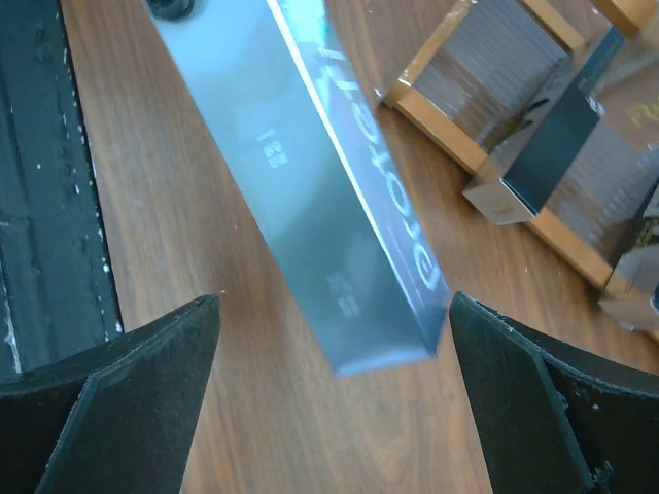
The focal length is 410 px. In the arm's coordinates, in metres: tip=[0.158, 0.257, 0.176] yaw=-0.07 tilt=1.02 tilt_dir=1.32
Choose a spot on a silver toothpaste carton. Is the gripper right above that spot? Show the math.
Silver toothpaste carton: at (264, 66)
Going straight down, the gripper lands at: (333, 302)
Error right in the picture ≈ -0.031 m
Error up in the picture ≈ 0.064 m
Picture right, in the arm's axes = (cos(yaw), sin(yaw)) = (cos(-0.07), sin(-0.07)) = (0.998, -0.070)
Picture up, in the arm's axes = (-sin(yaw), cos(yaw)) = (0.070, 0.998)
Move = error right × picture right + error up × picture up = -0.031 × (0.998, -0.070) + 0.064 × (0.070, 0.998) = (-0.026, 0.066) m
Target = tip + move = (0.158, 0.257) + (-0.026, 0.066) = (0.132, 0.323) m
Length of the move = √((-0.026)² + 0.066²) = 0.071 m
Lined up (within 0.02 m)? 0.071 ≥ 0.02, so no
